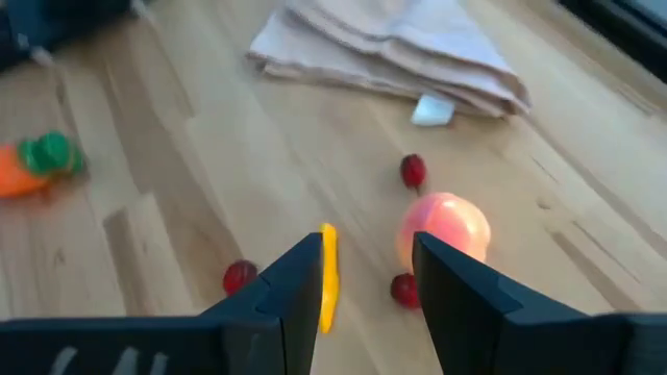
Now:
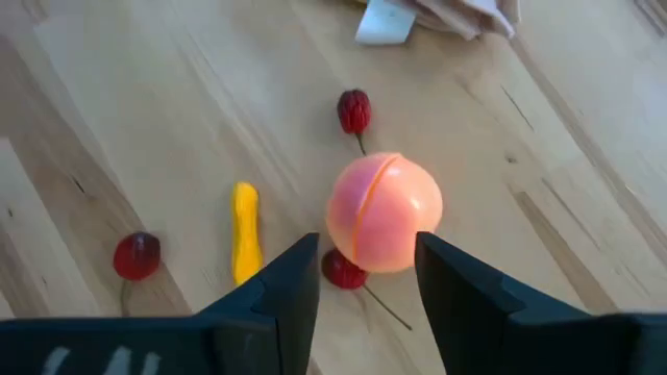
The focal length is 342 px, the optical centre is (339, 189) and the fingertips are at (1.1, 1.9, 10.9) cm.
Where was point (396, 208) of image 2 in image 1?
[452, 230]
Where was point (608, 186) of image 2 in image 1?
[634, 228]
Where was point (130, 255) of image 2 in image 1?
[237, 277]
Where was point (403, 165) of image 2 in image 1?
[456, 199]
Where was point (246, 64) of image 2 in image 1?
[330, 142]
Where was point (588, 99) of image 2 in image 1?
[600, 161]
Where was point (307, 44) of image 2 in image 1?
[376, 127]
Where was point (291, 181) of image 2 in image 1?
[364, 224]
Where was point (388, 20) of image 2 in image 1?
[435, 108]
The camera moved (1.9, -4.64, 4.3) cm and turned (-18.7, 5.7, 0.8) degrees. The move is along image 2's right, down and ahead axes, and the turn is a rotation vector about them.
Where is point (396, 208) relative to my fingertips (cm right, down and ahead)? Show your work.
Same point in image 1: (452, 230)
Lens distortion: small
Without the rotation = (452, 230) rotated by (18.7, -5.7, -0.8) degrees = (416, 116)
Parallax in y = 116 − 208 = -92 px
Pixels from centre = 116 − 189 = -73 px
Depth = (focal length × move down − pixels from centre × move ahead) / parallax = (342 × (-4.64) − (-73) × 4.3) / (-92) = (-1586.88 − (-313.9)) / (-92) = -1272.98 / (-92) = 13.8 cm
Right of the camera = (x − centre x) × depth / focal length = (396 − 339) × 13.8 / 342 = 2.3 cm
Down from the camera = (y − centre y) × depth / focal length = (208 − 189) × 13.8 / 342 = 0.8 cm
From the fingertips = (right, down, depth) − fingertips = (2.3, 0.8, 13.8) − (1.1, 1.9, 10.9) = (1.2, -1.1, 2.9) cm
Between the fingers? no
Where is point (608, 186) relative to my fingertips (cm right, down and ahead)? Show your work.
Same point in image 1: (634, 228)
Lens distortion: small
Without the rotation = (634, 228) rotated by (18.7, -5.7, -0.8) degrees = (583, 113)
Parallax in y = 113 − 186 = -73 px
Pixels from centre = 113 − 189 = -76 px
Depth = (focal length × move down − pixels from centre × move ahead) / parallax = (342 × (-4.64) − (-76) × 4.3) / (-73) = (-1586.88 − (-326.8)) / (-73) = -1260.08 / (-73) = 17.3 cm
Right of the camera ≈ 13.8 cm
Down from the camera ≈ -0.2 cm
From the fingertips = (right, down, depth) − fingertips = (13.8, -0.2, 17.3) − (1.1, 1.9, 10.9) = (12.7, -2.1, 6.4) cm
Between the fingers? no
